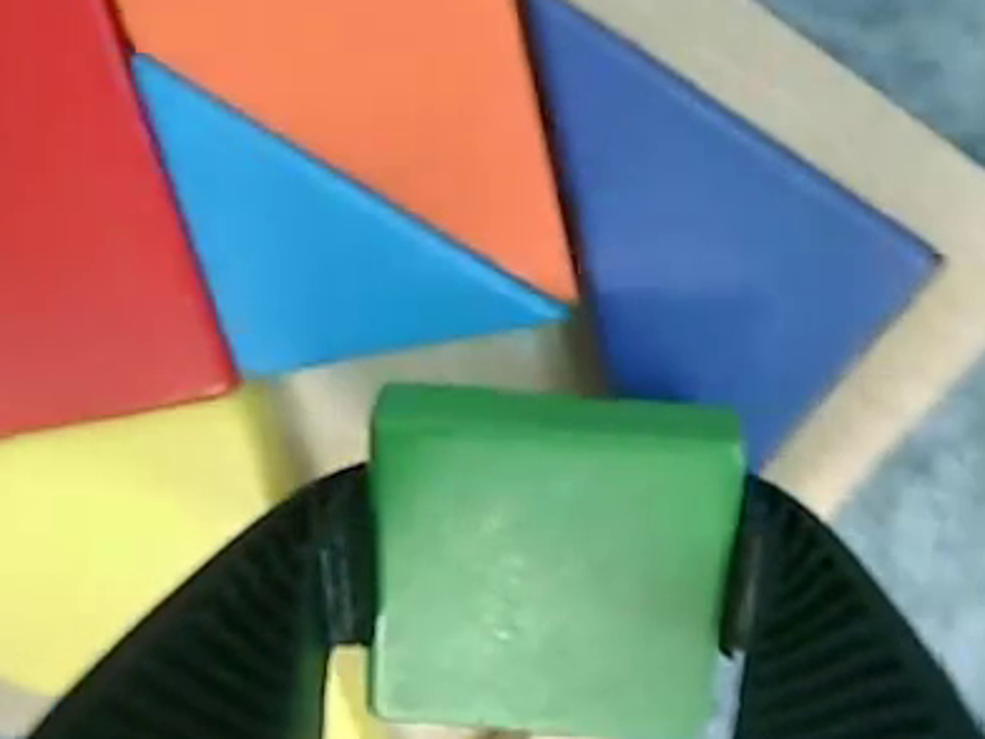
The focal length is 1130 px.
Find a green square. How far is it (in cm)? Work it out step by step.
Position in the image: (556, 559)
Edge pixels: (378, 552), (726, 579)
Span in the image = √((726 - 378)² + (579 - 552)²) = 349 px
True span ≈ 3.4 cm
Depth = focal length · true span / span in the image = 1130 · 3.4 / 349 = 11.0 cm
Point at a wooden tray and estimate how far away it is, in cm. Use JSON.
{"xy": [953, 257], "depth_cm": 11.5}
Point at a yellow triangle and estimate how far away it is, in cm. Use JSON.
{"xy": [21, 549], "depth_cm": 12.8}
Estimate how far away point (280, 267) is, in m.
0.114
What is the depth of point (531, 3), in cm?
10.6
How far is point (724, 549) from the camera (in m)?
0.109
